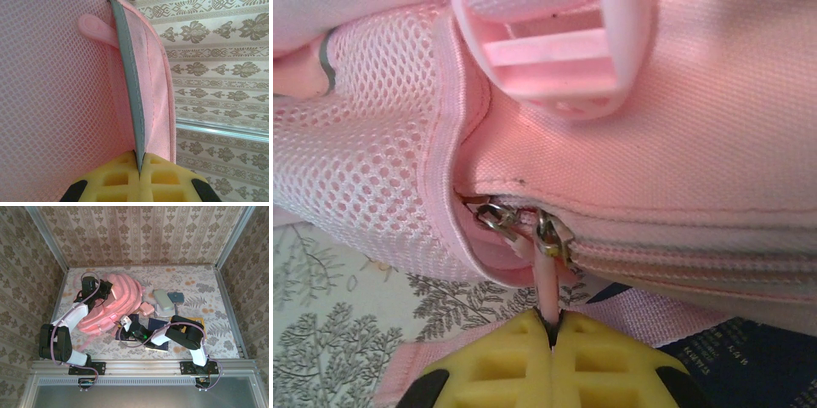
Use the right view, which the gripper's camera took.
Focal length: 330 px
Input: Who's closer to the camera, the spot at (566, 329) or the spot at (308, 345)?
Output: the spot at (566, 329)
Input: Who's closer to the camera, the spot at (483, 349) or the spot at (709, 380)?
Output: the spot at (483, 349)
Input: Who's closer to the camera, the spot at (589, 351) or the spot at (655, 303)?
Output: the spot at (589, 351)
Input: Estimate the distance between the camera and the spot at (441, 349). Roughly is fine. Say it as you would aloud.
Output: fourteen centimetres
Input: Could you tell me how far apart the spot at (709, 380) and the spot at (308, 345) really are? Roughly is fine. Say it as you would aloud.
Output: seventeen centimetres
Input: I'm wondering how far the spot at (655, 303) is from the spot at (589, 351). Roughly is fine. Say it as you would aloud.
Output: six centimetres
